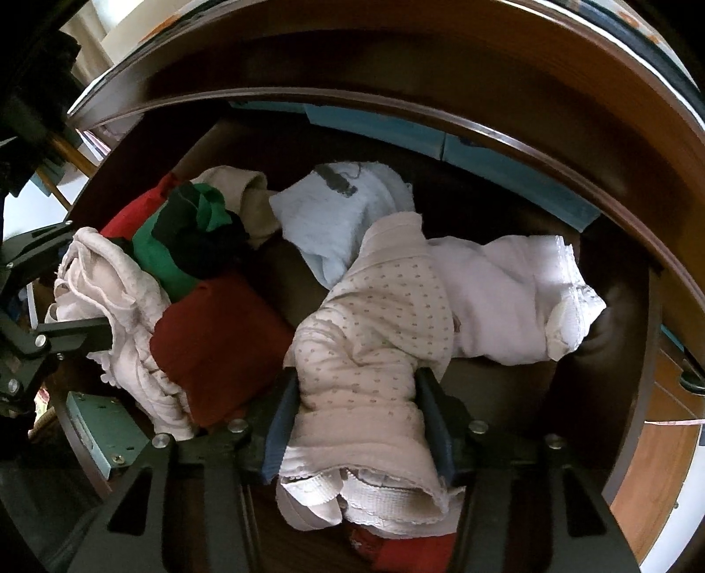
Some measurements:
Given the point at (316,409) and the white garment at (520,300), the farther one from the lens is the white garment at (520,300).
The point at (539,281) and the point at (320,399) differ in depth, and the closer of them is the point at (320,399).
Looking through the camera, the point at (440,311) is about 0.106 meters away.
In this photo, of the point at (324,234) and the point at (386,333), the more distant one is the point at (324,234).
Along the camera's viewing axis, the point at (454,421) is 0.071 meters out.
